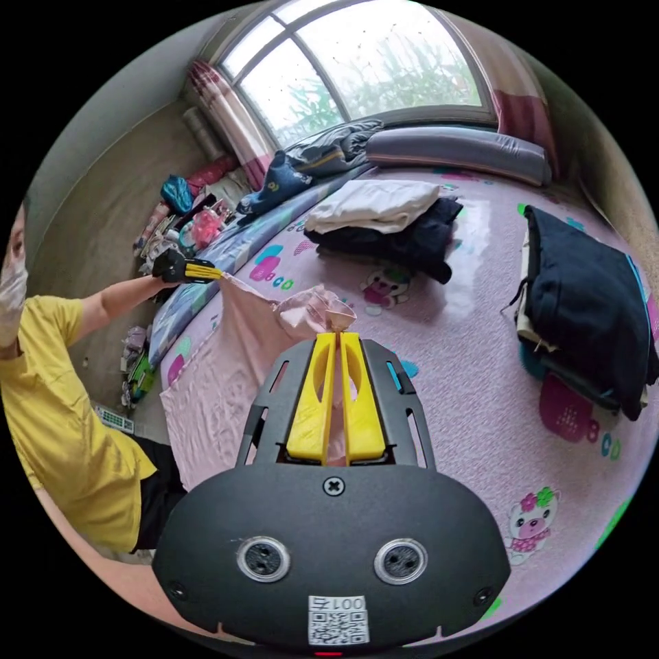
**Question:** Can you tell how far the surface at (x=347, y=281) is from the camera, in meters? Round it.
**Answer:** Around 0.48 m.

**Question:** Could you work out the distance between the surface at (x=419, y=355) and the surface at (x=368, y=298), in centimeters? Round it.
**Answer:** Around 17 cm.

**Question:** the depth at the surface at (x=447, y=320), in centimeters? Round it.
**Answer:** Around 33 cm.

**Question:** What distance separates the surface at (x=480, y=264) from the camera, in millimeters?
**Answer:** Around 351 mm.

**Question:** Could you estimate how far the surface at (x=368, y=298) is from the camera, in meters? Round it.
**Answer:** Around 0.43 m.

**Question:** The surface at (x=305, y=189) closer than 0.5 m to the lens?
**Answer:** No.

